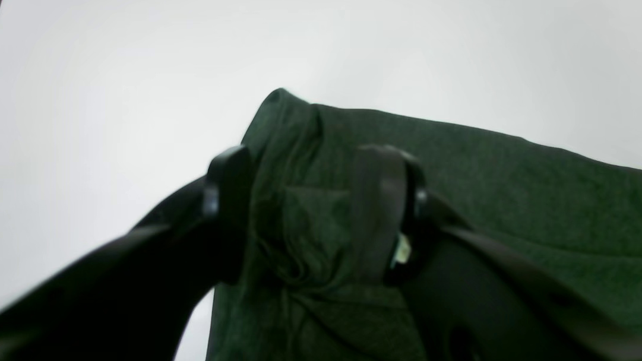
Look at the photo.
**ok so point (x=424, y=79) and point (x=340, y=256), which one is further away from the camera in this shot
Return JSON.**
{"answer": "point (x=424, y=79)"}

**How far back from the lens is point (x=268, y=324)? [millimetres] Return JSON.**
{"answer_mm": 162}

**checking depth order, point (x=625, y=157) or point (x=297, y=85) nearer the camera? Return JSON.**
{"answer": "point (x=297, y=85)"}

